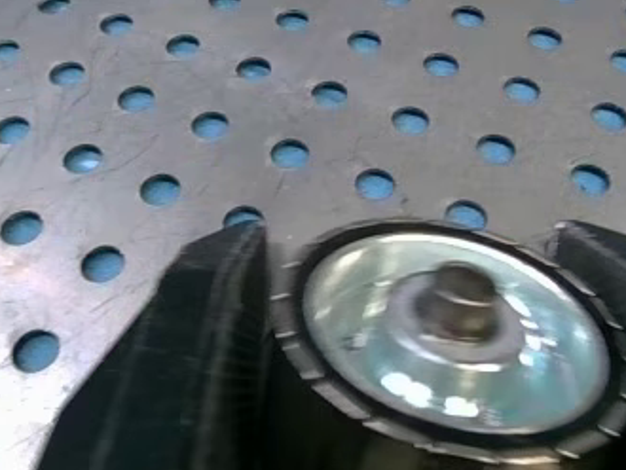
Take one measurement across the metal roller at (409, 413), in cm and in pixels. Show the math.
Actual size ~ 3.5 cm
Edge pixels: (267, 401), (622, 431)
Size in the image = sqrt((622 - 267)**2 + (431 - 401)**2) = 356 px
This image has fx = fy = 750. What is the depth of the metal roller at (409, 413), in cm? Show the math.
Distance from the camera = focal length * actual size / size in the image = 750 * 3.5 / 356 = 7.4 cm
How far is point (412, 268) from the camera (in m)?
0.086
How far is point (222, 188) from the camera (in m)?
0.127
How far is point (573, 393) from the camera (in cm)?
7.0
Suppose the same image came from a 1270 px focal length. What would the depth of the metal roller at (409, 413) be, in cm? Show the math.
Distance from the camera = focal length * actual size / size in the image = 1270 * 3.5 / 356 = 12.5 cm
